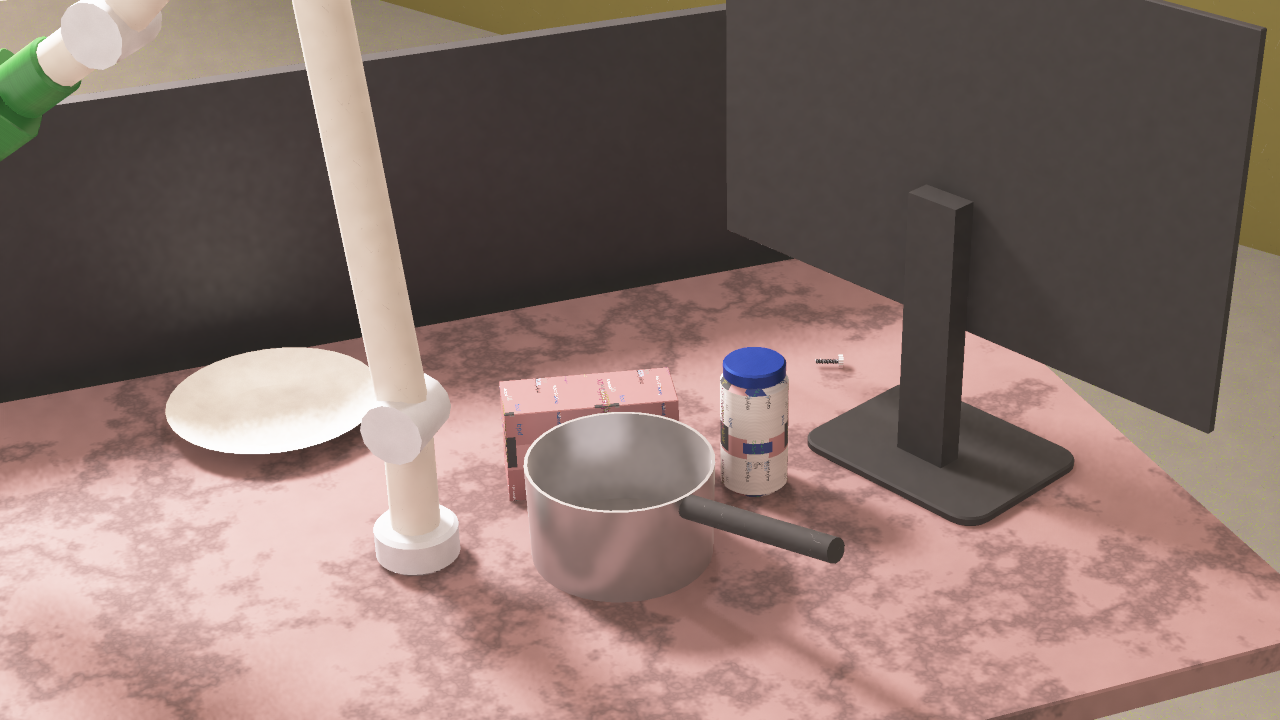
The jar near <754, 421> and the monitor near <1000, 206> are thirty centimetres apart.
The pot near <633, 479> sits one hundred eighty-nine centimetres from the camera.
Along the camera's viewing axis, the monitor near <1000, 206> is one hundred seventy-nine centimetres out.
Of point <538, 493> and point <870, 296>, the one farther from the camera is point <870, 296>.
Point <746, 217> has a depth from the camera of two hundred five centimetres.
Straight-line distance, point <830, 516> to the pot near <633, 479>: nineteen centimetres.
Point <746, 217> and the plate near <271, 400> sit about fifty-two centimetres from each other.
